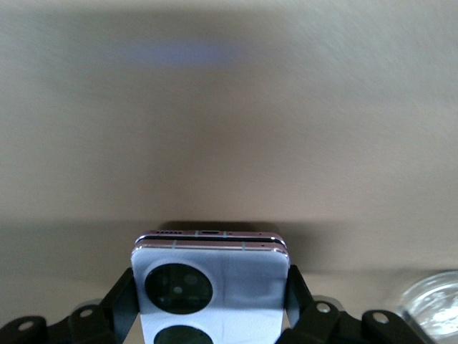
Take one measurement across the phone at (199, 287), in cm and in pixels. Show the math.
Real span ≈ 7.0 cm
Edges: (137, 287), (285, 287)
Span in the image = 285 - 137 = 148 px
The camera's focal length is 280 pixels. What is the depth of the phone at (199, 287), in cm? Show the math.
Depth = focal length · real span / span in the image = 280 · 7.0 / 148 = 13.2 cm
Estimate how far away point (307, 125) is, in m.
0.116
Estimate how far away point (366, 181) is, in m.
0.127
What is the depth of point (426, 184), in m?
0.128
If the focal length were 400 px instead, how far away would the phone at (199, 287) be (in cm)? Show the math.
Depth = focal length · real span / span in the image = 400 · 7.0 / 148 = 18.9 cm
